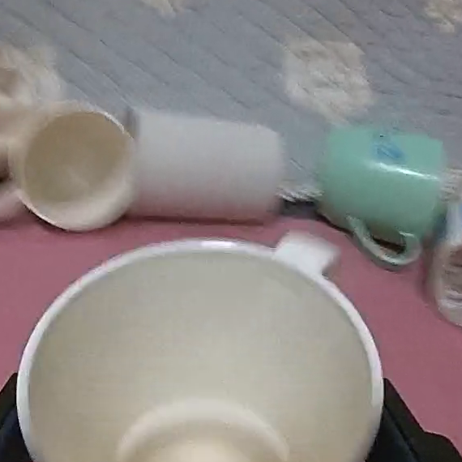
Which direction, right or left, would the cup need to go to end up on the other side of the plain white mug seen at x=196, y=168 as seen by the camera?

left

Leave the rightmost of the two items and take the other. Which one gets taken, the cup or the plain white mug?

the plain white mug

